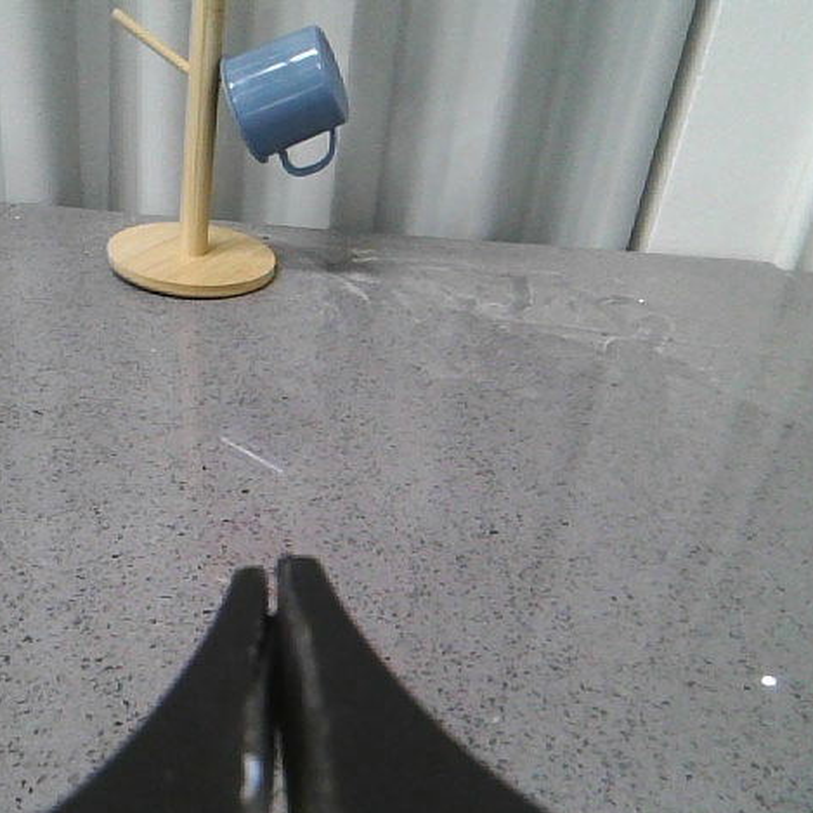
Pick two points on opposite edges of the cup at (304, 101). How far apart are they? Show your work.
Actual size ≈ 7.5 cm
Edges: (239, 127), (344, 86)
Size in pixels = √((344 - 239)² + (127 - 86)²) = 113 px
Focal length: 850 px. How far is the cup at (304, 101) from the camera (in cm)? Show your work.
Depth = focal length × actual size / size in pixels = 850 × 7.5 / 113 = 56.4 cm
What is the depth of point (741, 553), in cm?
37.3
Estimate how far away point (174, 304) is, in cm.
57.3
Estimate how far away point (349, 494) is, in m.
0.389
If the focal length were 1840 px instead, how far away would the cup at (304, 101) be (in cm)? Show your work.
Depth = focal length × actual size / size in pixels = 1840 × 7.5 / 113 = 122.1 cm
